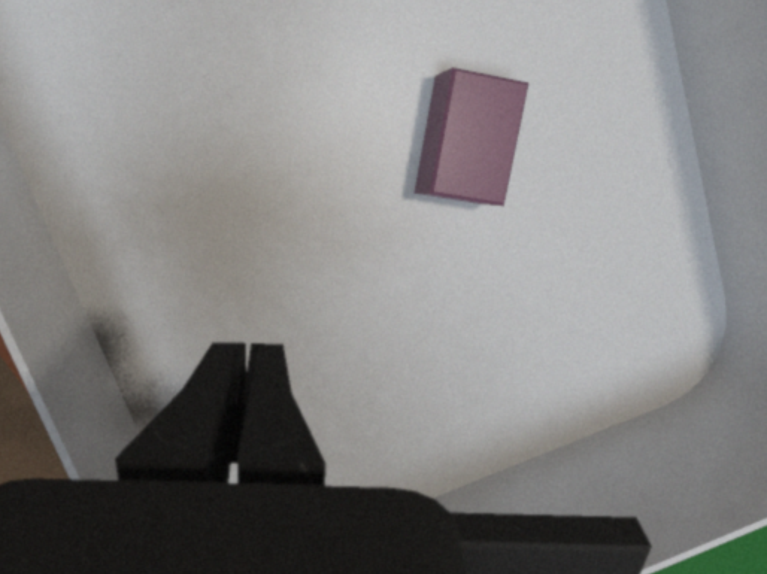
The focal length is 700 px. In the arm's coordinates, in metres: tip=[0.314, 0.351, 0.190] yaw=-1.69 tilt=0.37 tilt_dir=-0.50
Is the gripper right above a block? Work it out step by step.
Block: pixel (470, 136)
Going straight down, the gripper lands at: (226, 280)
Gap right in the picture ≈ 0.081 m
Gap up in the picture ≈ 0.053 m
Picture right, in the arm's axes = (cos(yaw), sin(yaw)) = (cos(-1.69), sin(-1.69)) = (-0.119, -0.993)
Picture up, in the arm's axes = (-sin(yaw), cos(yaw)) = (0.993, -0.119)
Move = gap right * picture right + gap up * picture up = 0.081 * (-0.119, -0.993) + 0.053 * (0.993, -0.119) = (0.043, -0.087) m
Target = tip + move = (0.314, 0.351) + (0.043, -0.087) = (0.357, 0.264) m
Distance to move = sqrt(0.043^2 + (-0.087)^2) = 0.097 m
Lined up (within 0.02 m)? 0.097 >= 0.02, so no
